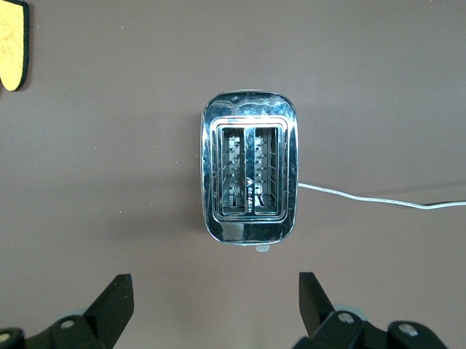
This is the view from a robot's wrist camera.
Getting the TCP in line with the toaster seen at x=250, y=177 takes 3.8cm to the right and 2.3cm up.
The remaining forward travel before the fingers are even with the toaster seen at x=250, y=177 is 29.1cm.
